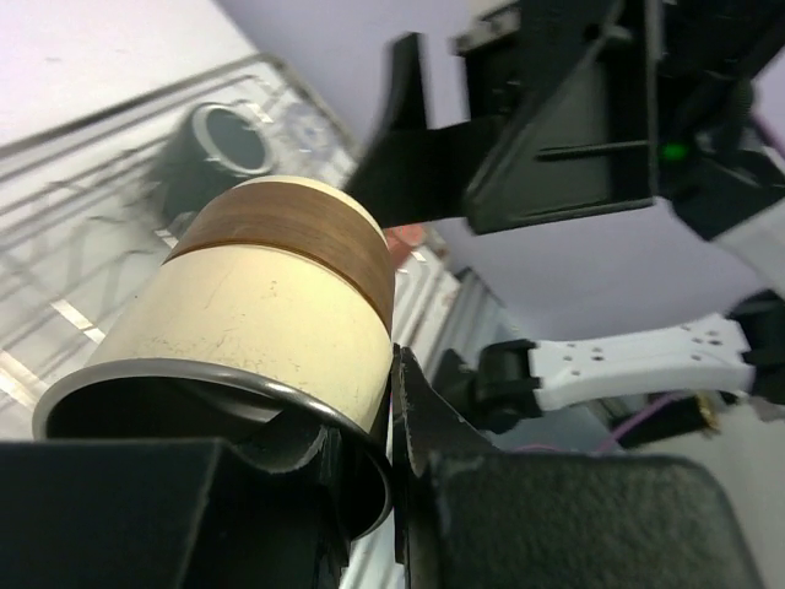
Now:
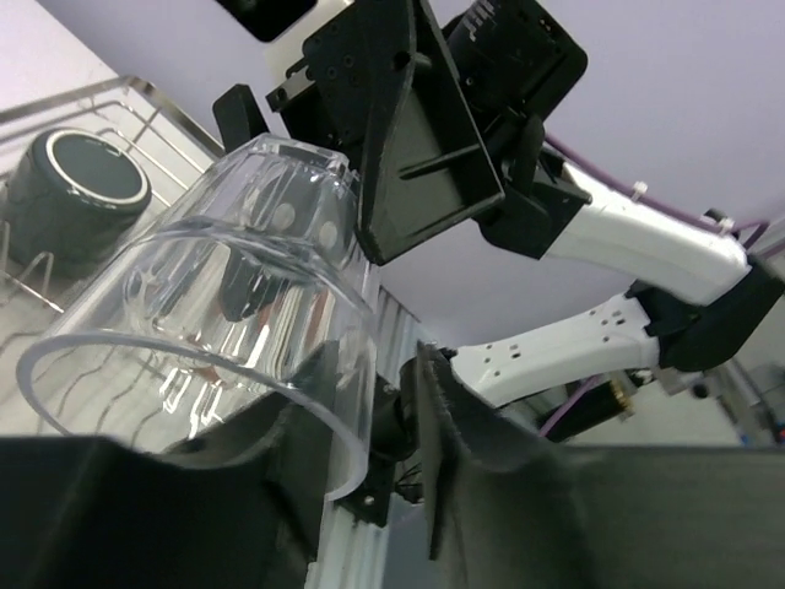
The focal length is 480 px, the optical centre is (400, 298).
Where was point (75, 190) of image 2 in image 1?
[215, 159]
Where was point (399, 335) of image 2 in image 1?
[481, 318]
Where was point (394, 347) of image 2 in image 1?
[475, 329]
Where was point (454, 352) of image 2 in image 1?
[534, 345]
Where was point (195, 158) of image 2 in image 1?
[312, 134]
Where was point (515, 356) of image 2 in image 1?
[597, 359]
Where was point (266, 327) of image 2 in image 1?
moved
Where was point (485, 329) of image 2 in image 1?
[572, 324]
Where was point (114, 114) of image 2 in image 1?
[249, 88]
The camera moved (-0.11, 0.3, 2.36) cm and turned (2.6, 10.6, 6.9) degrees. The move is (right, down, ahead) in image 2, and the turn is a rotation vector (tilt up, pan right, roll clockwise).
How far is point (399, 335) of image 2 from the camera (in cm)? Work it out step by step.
Match in image 1: (481, 318)
Lens distortion: small
Corrected for the turn = (481, 318) rotated by (-2.6, -10.6, -6.9) degrees = (395, 335)
Parallax in x = 395 - 399 = -4 px, too small to triangulate
Depth by eye ~ 78.2 cm
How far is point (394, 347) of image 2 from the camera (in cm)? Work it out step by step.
Match in image 1: (475, 329)
Lens distortion: small
Corrected for the turn = (475, 329) rotated by (-2.6, -10.6, -6.9) degrees = (390, 347)
Parallax in x = 390 - 394 = -4 px, too small to triangulate
Depth by eye ~ 74.7 cm
